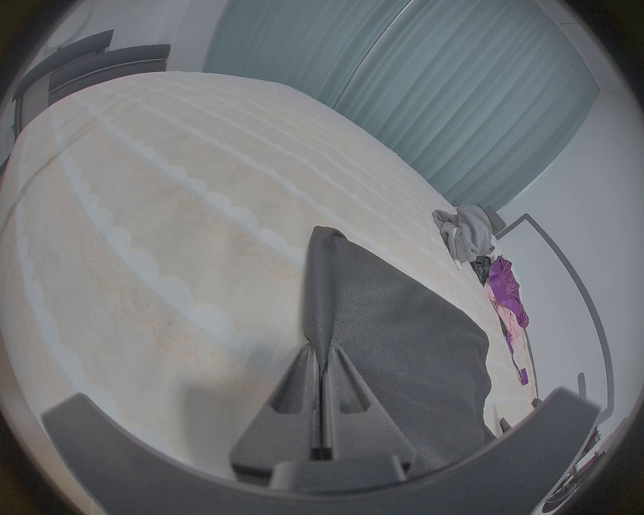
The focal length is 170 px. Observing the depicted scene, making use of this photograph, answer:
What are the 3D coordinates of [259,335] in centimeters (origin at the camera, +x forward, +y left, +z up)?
(9.3, 3.6, -4.5)

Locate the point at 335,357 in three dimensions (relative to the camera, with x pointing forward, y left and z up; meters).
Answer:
(0.075, -0.007, -0.047)

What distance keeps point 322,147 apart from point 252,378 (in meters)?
0.369

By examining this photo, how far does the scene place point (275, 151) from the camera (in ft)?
0.714

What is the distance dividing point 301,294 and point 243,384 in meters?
0.068

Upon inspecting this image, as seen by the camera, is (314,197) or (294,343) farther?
(314,197)

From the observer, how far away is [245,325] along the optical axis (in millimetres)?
92

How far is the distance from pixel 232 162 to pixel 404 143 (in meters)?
1.465

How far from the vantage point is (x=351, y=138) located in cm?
50.9

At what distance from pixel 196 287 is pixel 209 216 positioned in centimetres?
5.9

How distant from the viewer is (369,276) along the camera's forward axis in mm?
155

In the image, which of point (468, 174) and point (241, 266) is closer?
point (241, 266)

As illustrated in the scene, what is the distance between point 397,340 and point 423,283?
120 millimetres

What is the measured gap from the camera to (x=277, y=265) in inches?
4.94

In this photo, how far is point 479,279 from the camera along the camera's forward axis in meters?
0.418

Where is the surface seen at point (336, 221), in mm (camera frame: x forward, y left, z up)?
(191, -16, 41)

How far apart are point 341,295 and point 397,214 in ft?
0.781

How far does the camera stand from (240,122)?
0.226 meters

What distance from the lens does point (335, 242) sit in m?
0.157

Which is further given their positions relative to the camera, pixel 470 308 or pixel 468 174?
pixel 468 174

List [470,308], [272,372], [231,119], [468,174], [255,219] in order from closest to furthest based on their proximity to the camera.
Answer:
[272,372] → [255,219] → [231,119] → [470,308] → [468,174]

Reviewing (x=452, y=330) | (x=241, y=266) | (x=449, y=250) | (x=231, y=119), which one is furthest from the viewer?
(x=449, y=250)

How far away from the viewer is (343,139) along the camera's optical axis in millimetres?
441
